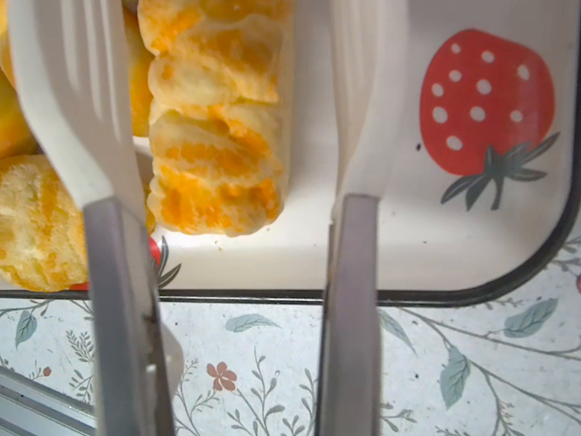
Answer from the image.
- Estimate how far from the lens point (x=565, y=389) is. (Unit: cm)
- Roughly 18.4 centimeters from the viewpoint.
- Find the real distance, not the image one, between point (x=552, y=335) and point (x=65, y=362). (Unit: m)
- Somewhere around 0.279 meters.
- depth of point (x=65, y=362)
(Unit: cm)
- I'd say 25.2 centimeters.
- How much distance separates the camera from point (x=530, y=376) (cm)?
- 18.6 centimeters.
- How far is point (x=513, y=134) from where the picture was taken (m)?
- It's 0.167 meters away.
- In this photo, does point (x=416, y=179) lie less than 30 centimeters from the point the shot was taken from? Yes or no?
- Yes
